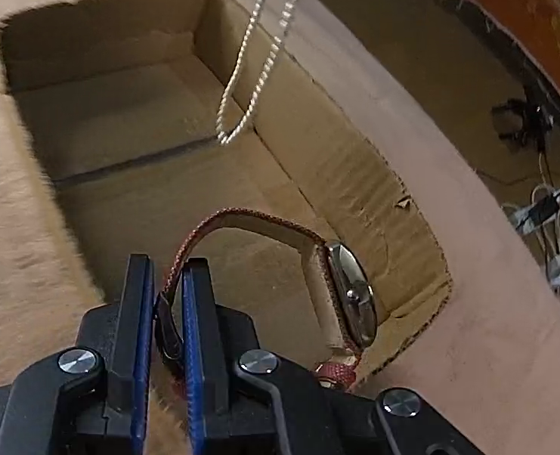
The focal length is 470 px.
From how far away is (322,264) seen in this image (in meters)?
0.14

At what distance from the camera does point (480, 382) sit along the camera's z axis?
305 millimetres

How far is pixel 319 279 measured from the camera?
0.455 ft

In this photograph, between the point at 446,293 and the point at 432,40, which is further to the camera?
the point at 432,40

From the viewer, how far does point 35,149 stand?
0.25 meters

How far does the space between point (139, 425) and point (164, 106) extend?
0.26 meters

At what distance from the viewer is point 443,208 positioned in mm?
379

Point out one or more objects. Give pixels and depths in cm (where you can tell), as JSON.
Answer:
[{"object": "open cardboard box", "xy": [42, 148]}, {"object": "necklace", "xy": [265, 31]}, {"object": "brown-strapped wristwatch", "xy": [348, 292], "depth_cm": 13.7}]

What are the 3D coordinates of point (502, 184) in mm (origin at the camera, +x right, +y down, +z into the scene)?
(543, -80, 1037)

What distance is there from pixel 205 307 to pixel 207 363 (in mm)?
18

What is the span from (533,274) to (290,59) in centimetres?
30.1

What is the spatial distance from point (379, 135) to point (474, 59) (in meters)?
1.21

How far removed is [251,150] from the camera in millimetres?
315

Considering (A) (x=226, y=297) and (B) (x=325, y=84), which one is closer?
(A) (x=226, y=297)

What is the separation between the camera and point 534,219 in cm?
93.5

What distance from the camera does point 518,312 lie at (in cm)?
35.7

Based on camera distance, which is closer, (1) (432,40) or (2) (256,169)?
(2) (256,169)

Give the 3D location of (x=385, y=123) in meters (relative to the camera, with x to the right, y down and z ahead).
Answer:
(0.097, -0.089, 0.405)
